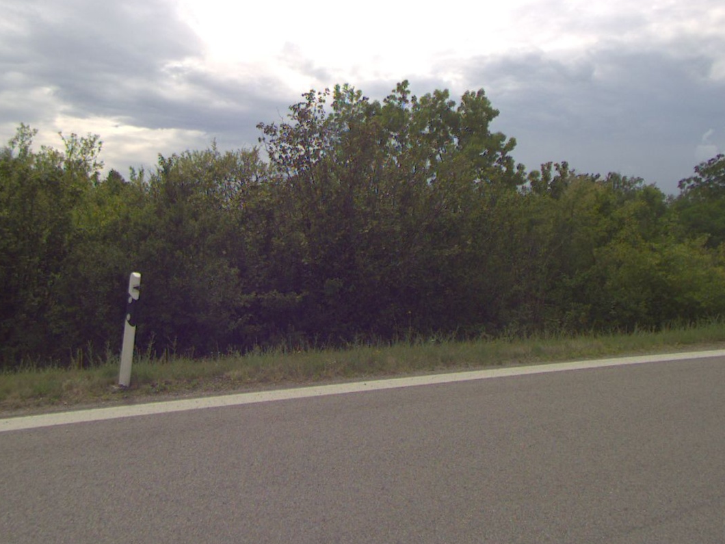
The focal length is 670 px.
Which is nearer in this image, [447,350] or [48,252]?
[447,350]

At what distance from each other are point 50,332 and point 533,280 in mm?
11237

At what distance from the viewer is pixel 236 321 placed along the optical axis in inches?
498

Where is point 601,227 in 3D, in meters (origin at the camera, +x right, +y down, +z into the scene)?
(6.67, -1.24, 20.25)

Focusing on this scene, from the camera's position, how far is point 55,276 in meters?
10.5

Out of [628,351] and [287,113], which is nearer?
[628,351]

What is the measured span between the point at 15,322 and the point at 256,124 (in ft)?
19.4

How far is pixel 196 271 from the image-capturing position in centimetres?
1235

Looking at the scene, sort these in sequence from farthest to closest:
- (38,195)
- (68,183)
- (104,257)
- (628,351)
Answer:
(38,195)
(68,183)
(104,257)
(628,351)

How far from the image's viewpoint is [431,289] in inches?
588

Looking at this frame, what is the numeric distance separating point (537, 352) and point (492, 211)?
20.7 feet

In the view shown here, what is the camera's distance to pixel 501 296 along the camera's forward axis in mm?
16009

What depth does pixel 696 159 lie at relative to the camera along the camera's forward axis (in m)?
77.3

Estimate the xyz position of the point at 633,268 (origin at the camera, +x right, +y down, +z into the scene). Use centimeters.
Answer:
(672, -11, 1819)

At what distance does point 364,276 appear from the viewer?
1366 centimetres

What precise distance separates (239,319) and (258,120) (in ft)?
12.8

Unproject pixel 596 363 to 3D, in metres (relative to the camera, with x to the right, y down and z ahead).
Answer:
(2.67, 1.01, 8.39)

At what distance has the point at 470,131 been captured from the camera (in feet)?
76.4

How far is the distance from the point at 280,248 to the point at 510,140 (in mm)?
14069

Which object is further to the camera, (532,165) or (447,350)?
(532,165)

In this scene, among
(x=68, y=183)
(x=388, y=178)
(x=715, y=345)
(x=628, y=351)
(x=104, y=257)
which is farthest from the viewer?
(x=388, y=178)

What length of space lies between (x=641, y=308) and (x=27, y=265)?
15.1 meters

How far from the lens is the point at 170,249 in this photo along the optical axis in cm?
1078
